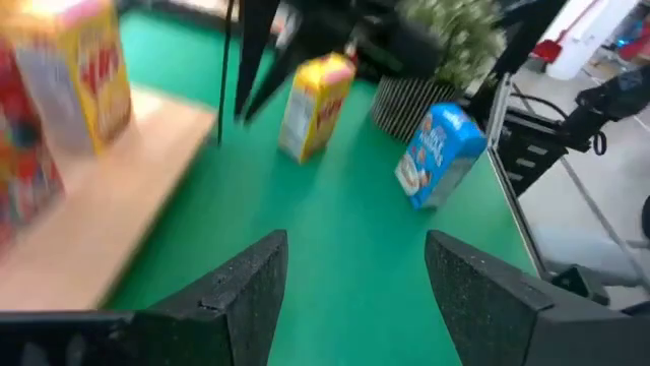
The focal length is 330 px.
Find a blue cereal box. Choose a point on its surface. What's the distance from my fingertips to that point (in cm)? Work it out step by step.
Where the fingertips would meet: at (358, 244), depth ≈ 11.0 cm
Blue cereal box: at (448, 143), depth ≈ 38.7 cm
Forward = object depth - fingertip depth = 38.7 - 11.0 = 27.7 cm
Right of the fingertips ≈ 13.2 cm
Down from the fingertips ≈ -6.9 cm
Distance = √(forward² + right² + down²) = √(27.7² + 13.2² + (-6.9)²) = 31.5 cm
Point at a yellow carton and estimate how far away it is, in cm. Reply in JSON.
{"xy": [323, 77], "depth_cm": 37.6}
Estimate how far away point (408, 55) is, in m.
0.198
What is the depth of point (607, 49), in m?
4.256
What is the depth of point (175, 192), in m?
0.361
